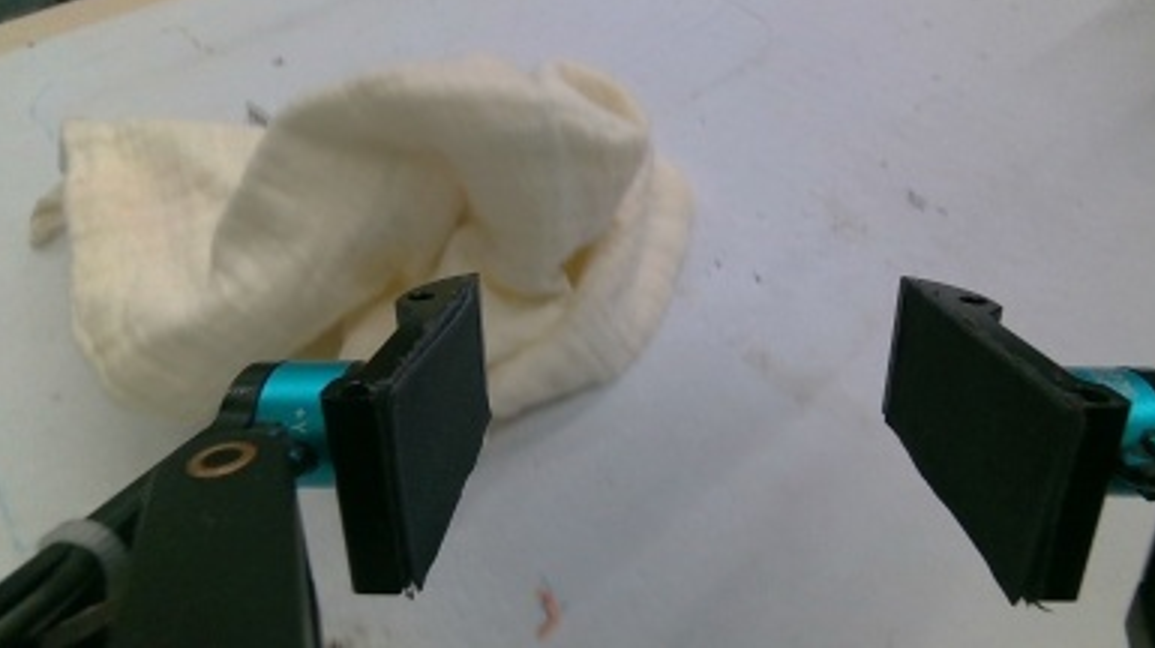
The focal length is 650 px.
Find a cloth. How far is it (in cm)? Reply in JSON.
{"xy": [361, 211], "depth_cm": 15.9}
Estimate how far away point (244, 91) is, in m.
0.285
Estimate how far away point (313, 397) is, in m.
0.078
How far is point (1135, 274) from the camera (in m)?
0.224
